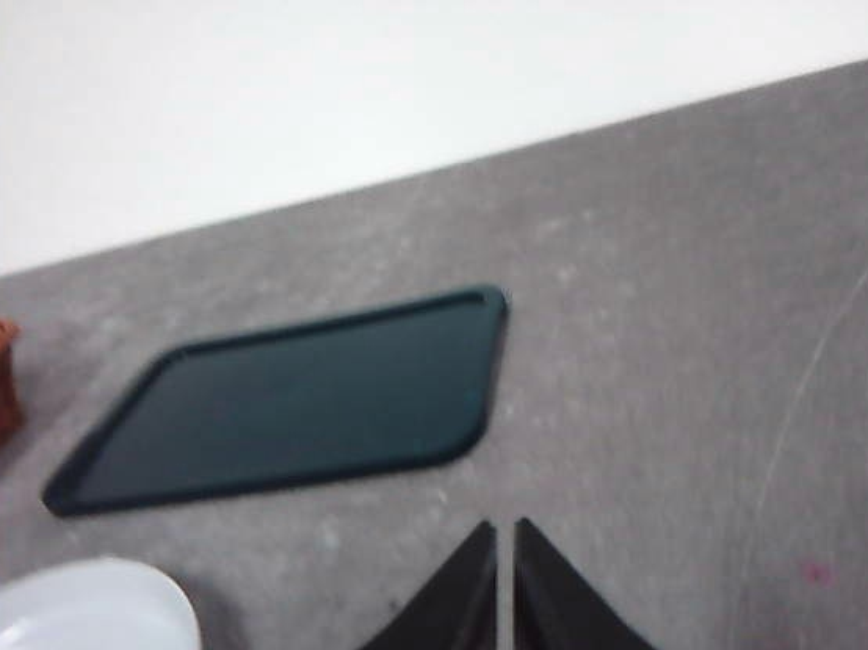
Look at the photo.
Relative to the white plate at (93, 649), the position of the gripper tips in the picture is higher.
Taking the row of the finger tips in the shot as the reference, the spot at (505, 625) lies below it.
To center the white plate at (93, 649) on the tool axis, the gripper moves 17.4 cm to the left and 14.5 cm down.
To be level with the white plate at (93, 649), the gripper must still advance 13.4 cm.
